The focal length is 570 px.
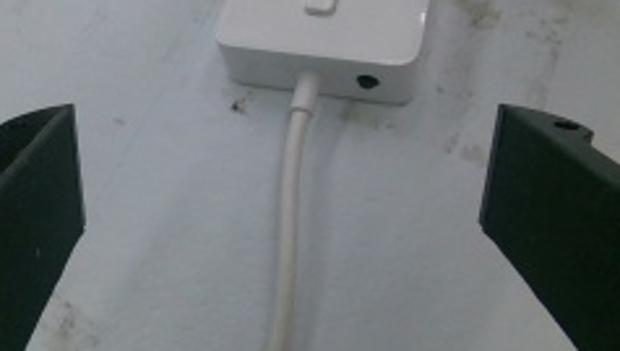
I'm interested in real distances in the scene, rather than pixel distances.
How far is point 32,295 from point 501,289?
0.559 ft

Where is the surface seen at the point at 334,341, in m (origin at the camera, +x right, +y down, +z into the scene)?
(0.008, 0.059, 0.210)

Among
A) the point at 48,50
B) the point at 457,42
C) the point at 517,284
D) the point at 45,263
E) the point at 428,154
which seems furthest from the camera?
the point at 48,50

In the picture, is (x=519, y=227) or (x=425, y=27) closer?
(x=519, y=227)

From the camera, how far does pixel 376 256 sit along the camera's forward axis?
221 millimetres

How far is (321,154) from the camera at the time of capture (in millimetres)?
240

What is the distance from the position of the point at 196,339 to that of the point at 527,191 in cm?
15.0

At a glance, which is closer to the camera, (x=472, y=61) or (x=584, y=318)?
(x=584, y=318)

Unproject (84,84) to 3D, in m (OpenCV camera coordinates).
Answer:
(-0.114, -0.046, 0.270)

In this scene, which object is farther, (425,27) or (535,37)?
(535,37)

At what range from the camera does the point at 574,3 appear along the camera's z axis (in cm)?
25.7

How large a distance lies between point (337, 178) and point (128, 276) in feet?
0.31

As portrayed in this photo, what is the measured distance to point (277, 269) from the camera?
0.731 ft

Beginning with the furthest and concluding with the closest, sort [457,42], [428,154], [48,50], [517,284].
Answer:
[48,50] > [457,42] > [428,154] > [517,284]

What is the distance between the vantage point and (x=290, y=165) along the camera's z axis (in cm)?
23.1

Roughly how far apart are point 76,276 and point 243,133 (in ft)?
0.31

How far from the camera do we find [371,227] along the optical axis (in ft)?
0.74

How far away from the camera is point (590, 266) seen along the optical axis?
8.8cm

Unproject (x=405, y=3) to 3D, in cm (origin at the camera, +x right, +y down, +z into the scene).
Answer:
(3.8, -7.0, 23.1)

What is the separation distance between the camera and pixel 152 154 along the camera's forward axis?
0.25 m

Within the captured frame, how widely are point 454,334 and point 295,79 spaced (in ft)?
0.38

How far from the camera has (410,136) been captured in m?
0.24

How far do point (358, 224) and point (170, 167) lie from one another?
0.09 m
